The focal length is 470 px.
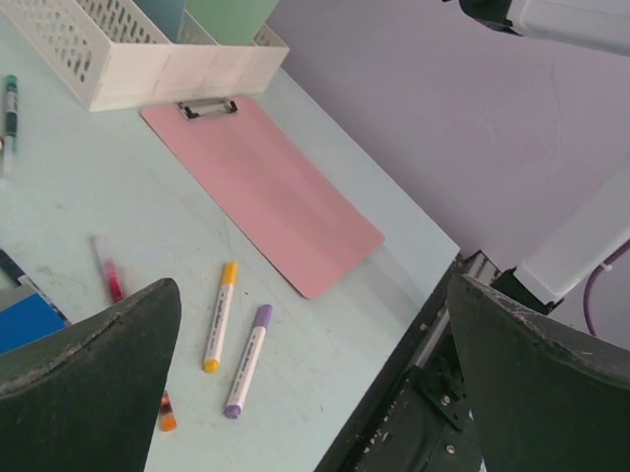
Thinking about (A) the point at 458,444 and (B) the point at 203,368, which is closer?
(B) the point at 203,368

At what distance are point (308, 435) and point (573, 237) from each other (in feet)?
1.07

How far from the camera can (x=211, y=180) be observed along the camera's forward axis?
0.55m

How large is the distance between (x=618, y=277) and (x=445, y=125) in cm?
38.0

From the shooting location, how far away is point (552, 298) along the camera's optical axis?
0.49m

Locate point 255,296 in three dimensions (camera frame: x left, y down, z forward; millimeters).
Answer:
(61, 62, 481)

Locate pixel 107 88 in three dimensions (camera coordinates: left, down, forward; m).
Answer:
(0.225, -0.160, 0.499)

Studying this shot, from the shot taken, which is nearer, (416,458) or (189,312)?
(189,312)

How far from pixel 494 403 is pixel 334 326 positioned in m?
0.41

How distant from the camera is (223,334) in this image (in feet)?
1.37

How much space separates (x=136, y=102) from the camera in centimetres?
55.2

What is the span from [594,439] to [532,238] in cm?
81.0

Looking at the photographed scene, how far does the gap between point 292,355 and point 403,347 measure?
171 mm

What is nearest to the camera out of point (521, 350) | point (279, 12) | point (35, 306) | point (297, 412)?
point (521, 350)

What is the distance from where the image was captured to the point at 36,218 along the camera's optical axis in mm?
394

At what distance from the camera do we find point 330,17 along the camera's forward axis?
33.44 inches

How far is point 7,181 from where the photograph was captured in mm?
399

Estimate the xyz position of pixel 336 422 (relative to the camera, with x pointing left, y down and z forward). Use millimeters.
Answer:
(-20, 176, 439)

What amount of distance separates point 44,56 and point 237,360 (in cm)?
40.4

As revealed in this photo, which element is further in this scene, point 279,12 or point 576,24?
point 279,12

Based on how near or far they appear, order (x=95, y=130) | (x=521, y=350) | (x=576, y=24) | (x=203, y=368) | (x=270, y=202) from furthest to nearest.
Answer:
1. (x=270, y=202)
2. (x=95, y=130)
3. (x=576, y=24)
4. (x=203, y=368)
5. (x=521, y=350)

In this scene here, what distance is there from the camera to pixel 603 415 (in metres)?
0.07

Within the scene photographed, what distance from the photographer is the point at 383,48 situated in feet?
2.69
